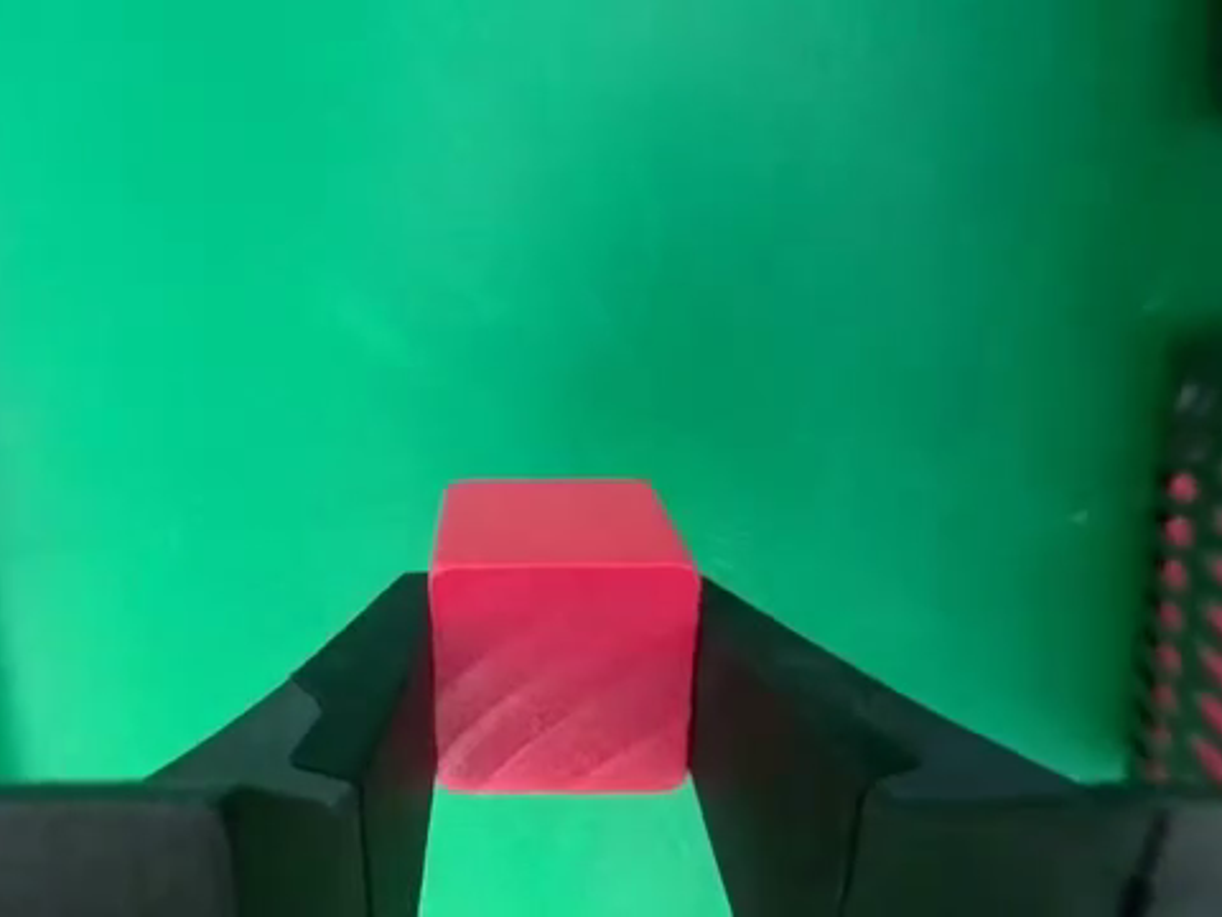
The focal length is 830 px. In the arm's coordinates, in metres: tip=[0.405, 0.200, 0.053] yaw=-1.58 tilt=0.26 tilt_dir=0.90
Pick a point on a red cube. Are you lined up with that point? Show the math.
Red cube: pixel (563, 635)
Where the gripper would land: (571, 610)
Gap right in the picture: about 0.001 m
Gap up in the picture: about 0.006 m, after correcting for the viewing angle (in raw pixels, the point is below the landing spot)
Picture right, in the arm's axes = (cos(yaw), sin(yaw)) = (cos(-1.58), sin(-1.58)) = (-0.009, -1.000)
Picture up, in the arm's axes = (-sin(yaw), cos(yaw)) = (1.000, -0.009)
Move = gap right * picture right + gap up * picture up = 0.001 * (-0.009, -1.000) + 0.006 * (1.000, -0.009) = (0.006, -0.001) m
Goal = tip + move = (0.405, 0.200) + (0.006, -0.001) = (0.411, 0.199) m
Length of the move = sqrt(0.006^2 + (-0.001)^2) = 0.006 m
Lined up (within 0.02 m)? 0.006 < 0.02, so yes
